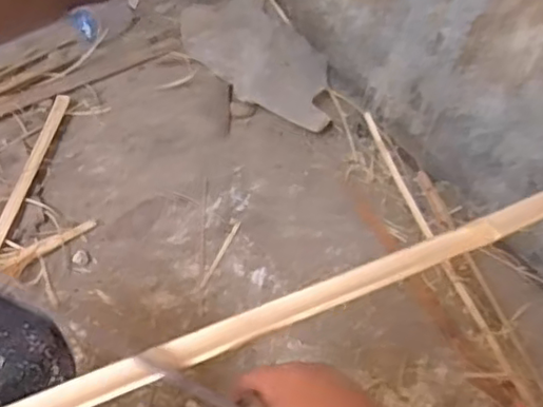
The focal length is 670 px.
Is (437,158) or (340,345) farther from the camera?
(437,158)

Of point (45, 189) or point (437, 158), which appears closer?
point (45, 189)

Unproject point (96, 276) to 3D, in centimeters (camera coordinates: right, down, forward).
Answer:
(-24.1, 10.1, 89.5)

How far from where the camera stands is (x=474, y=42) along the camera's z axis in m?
0.909

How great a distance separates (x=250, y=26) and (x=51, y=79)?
13.24 inches

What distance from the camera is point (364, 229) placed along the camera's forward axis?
997 millimetres

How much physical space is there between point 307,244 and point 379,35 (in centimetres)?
33.0

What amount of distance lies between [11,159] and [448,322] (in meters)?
0.672

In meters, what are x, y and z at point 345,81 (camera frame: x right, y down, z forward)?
(0.118, -0.198, 1.132)

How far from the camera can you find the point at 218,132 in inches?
42.57

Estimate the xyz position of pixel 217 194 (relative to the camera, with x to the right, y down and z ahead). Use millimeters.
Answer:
(-83, -13, 1007)

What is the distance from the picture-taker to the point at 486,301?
946 mm

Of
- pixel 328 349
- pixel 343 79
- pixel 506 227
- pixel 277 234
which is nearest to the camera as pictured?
pixel 506 227

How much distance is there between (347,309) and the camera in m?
0.906

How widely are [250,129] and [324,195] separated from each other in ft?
0.561

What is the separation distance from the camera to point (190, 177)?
1.019 m

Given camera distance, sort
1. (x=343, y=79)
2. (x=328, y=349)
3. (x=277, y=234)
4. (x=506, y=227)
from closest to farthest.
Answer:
1. (x=506, y=227)
2. (x=328, y=349)
3. (x=277, y=234)
4. (x=343, y=79)

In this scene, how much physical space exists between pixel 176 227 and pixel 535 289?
0.499 m

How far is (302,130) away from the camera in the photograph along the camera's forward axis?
1.108 metres

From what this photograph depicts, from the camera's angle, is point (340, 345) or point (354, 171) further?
point (354, 171)

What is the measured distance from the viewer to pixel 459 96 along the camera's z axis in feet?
3.169

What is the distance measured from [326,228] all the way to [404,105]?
0.232 m

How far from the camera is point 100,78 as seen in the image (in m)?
1.103
